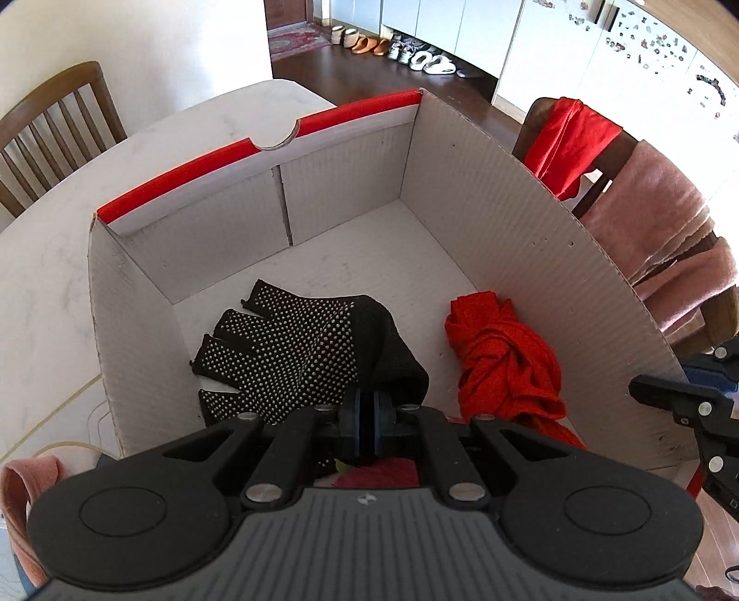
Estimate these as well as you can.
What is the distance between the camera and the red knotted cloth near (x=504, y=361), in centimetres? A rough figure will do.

~15 cm.

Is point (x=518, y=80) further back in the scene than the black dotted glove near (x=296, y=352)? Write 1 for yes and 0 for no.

1

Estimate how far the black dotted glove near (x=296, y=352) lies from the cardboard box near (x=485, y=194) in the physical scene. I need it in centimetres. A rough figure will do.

~15 cm.

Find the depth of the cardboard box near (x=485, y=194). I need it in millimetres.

~197 mm.

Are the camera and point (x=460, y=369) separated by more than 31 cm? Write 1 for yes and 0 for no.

0

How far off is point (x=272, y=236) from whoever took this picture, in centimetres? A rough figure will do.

~23 cm.

